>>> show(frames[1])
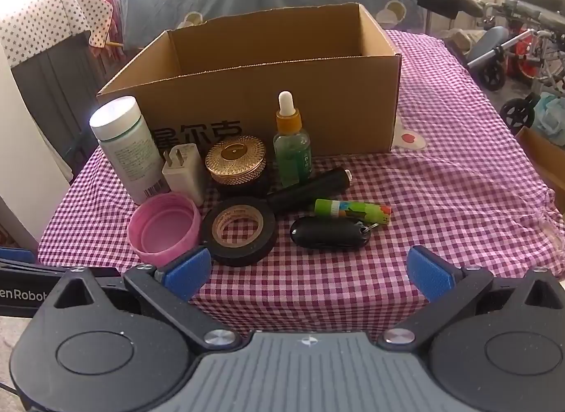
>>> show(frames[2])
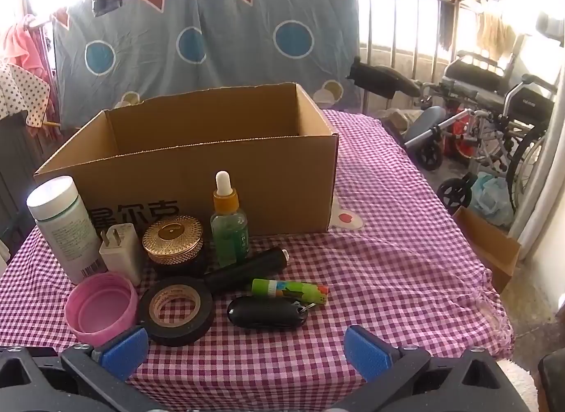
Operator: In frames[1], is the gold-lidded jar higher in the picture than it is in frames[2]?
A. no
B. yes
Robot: B. yes
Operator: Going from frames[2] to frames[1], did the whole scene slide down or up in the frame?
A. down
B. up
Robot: B. up
